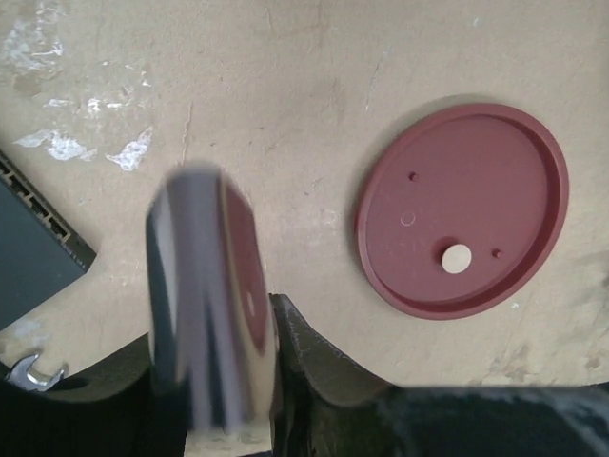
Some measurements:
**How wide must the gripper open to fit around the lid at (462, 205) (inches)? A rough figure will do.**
6

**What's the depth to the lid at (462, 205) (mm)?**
270

